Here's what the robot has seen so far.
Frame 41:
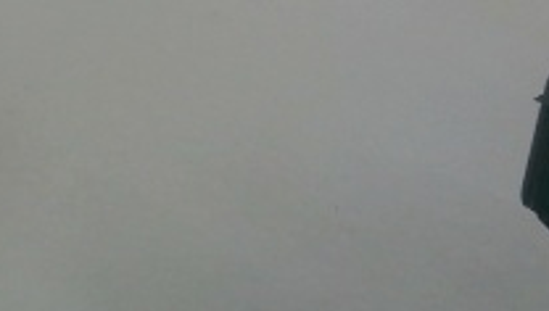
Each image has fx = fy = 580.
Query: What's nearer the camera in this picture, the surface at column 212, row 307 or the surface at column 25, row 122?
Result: surface at column 212, row 307
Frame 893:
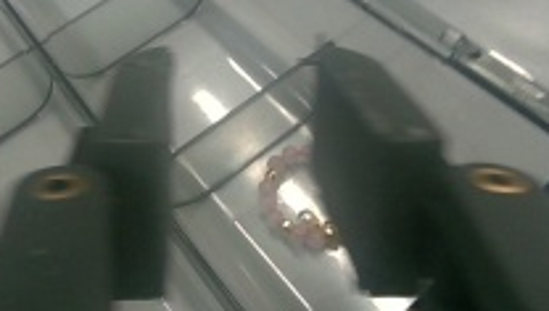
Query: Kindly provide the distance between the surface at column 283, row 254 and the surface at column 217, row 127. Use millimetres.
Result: 41
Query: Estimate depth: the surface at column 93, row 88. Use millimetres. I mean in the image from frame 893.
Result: 176
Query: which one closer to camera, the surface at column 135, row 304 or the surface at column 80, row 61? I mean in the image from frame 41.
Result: surface at column 135, row 304
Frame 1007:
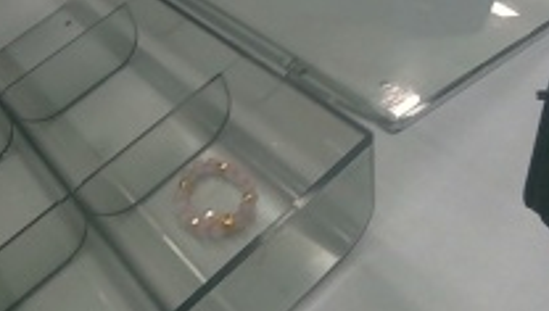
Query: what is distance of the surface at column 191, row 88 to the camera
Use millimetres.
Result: 213
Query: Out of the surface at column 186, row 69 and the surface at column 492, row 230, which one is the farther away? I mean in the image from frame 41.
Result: surface at column 186, row 69
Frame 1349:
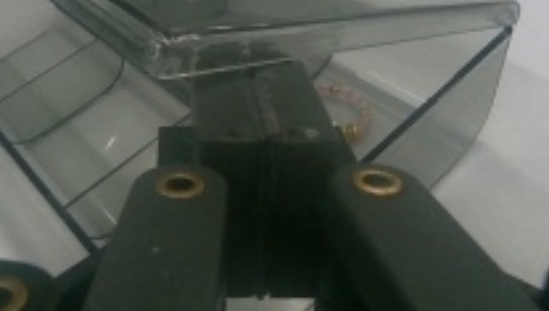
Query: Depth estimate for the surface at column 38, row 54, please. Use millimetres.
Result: 244
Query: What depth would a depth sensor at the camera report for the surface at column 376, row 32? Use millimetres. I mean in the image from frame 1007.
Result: 215
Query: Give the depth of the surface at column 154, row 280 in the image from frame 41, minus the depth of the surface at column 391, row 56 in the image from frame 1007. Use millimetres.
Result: -61
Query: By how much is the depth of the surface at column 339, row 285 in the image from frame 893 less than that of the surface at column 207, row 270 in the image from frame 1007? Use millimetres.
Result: 31
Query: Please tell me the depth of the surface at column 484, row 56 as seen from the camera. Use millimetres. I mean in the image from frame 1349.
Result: 155
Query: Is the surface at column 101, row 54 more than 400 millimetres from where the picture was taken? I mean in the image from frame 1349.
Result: No
